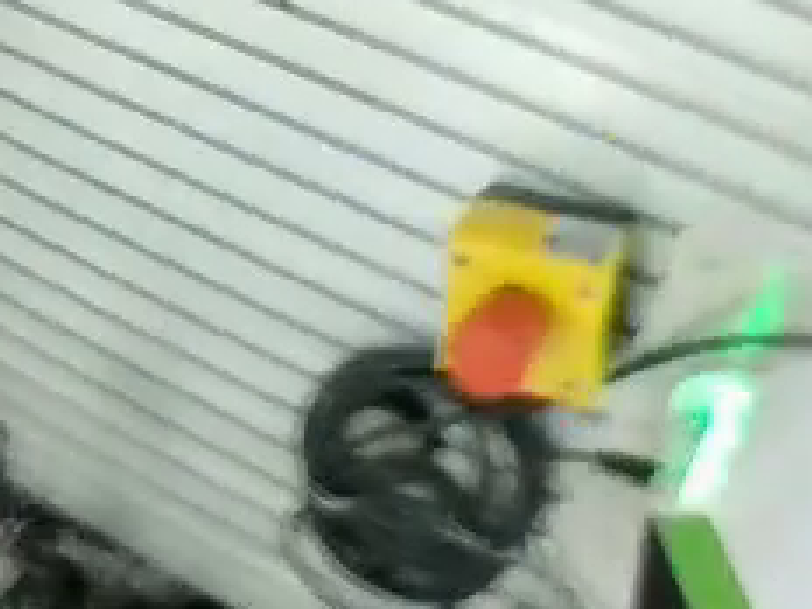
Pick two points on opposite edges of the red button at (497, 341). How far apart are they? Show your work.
Actual size ≈ 5.1 cm
Edge pixels: (474, 398), (519, 288)
Apparent size = √((519 - 474)² + (398 - 288)²) = 119 px
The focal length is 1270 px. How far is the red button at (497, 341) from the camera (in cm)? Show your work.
Depth = focal length · actual size / apparent size = 1270 · 5.1 / 119 = 54.4 cm
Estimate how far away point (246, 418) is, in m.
0.757
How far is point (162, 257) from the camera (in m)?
0.730
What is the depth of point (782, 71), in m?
0.503
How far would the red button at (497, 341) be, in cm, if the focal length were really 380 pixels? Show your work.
Depth = focal length · actual size / apparent size = 380 · 5.1 / 119 = 16.3 cm
